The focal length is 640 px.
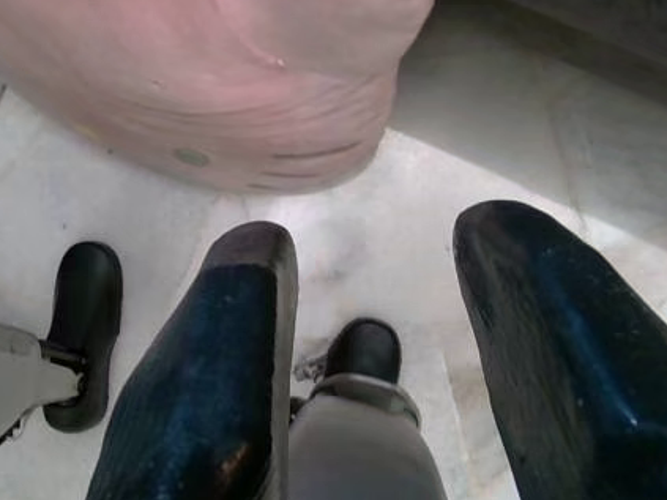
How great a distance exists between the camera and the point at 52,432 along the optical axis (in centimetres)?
66.4

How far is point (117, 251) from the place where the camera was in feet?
2.15

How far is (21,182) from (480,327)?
66.6 centimetres

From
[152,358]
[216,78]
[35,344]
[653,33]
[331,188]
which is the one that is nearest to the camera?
[152,358]

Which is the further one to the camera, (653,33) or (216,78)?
(216,78)

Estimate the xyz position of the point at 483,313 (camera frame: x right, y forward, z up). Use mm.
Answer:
(21, 92, -9)

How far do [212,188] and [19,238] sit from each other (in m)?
0.23

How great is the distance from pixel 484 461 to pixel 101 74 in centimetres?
51.0

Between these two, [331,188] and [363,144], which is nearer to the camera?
[363,144]

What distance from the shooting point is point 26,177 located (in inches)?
25.75

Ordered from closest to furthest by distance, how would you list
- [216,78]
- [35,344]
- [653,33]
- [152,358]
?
1. [152,358]
2. [653,33]
3. [216,78]
4. [35,344]

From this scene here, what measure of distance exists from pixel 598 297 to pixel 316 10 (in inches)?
12.25

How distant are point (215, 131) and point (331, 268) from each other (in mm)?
243

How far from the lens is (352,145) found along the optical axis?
0.48 m

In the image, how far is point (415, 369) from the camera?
655mm

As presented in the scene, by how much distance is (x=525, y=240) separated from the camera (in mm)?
80

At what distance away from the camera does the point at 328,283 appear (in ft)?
2.14

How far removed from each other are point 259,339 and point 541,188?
2.059 ft

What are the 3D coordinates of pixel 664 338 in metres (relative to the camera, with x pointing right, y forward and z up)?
(0.032, 0.065, -0.009)

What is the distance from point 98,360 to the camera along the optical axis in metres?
0.61

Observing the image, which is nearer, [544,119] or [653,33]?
[653,33]

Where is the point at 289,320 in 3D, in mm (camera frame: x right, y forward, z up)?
(-5, 75, -8)

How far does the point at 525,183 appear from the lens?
649 mm
